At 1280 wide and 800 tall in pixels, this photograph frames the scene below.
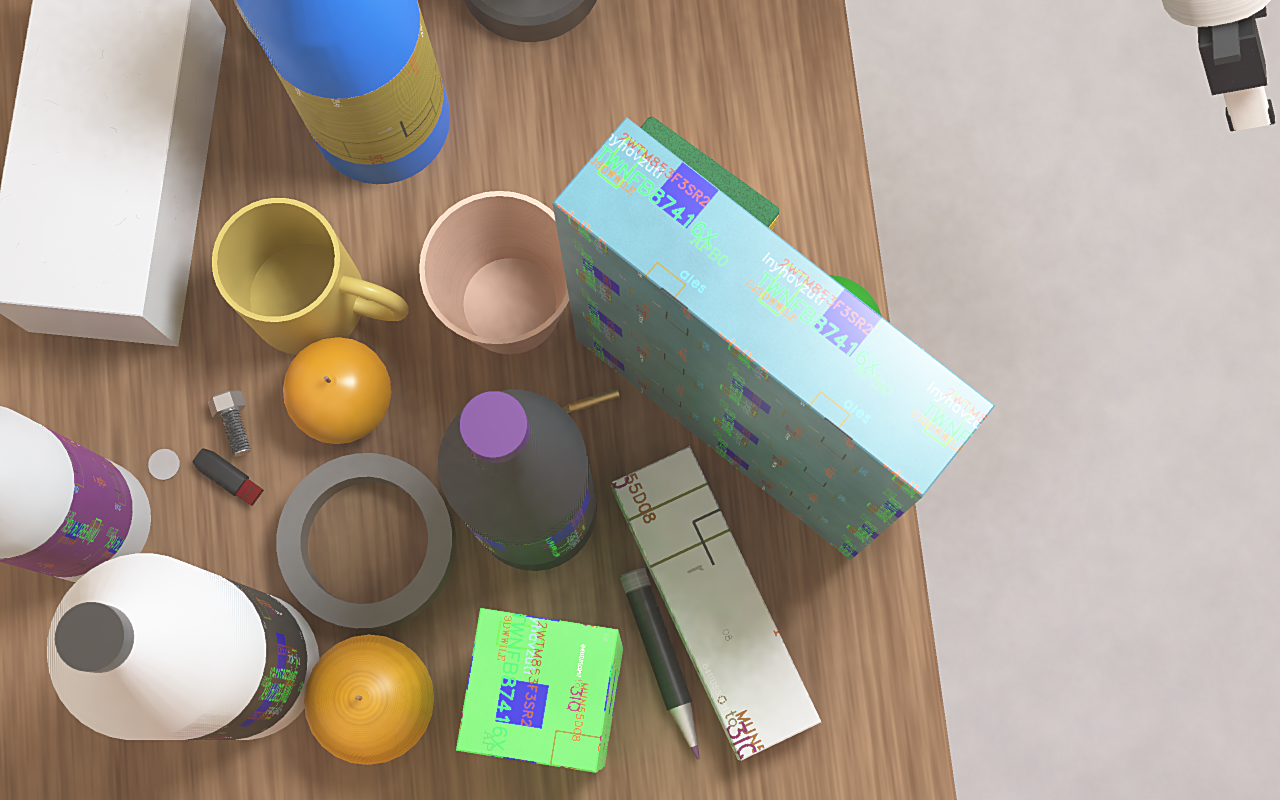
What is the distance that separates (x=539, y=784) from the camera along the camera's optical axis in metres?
1.07

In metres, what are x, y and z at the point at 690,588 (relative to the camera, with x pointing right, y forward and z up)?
(0.029, 1.056, -0.110)

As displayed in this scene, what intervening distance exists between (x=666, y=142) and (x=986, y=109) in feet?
2.83

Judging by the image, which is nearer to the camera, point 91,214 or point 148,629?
point 148,629

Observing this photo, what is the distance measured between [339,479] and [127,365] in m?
0.16

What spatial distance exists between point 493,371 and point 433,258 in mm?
97

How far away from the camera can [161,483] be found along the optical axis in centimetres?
110.7

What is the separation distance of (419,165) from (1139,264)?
3.204ft

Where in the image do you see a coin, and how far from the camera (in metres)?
[164,464], 1.107 metres

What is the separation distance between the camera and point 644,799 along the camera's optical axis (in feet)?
3.51

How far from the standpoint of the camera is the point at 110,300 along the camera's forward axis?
1.04 metres

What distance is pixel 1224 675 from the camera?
178.3cm

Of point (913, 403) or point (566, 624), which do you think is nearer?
point (913, 403)

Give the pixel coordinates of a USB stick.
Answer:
(227, 476)

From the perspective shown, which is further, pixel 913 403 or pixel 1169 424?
pixel 1169 424

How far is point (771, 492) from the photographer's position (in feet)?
3.58

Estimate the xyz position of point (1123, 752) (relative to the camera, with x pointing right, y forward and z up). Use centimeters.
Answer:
(47.3, 177.0, -34.5)

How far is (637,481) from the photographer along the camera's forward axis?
42.02 inches

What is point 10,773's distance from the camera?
1.07m
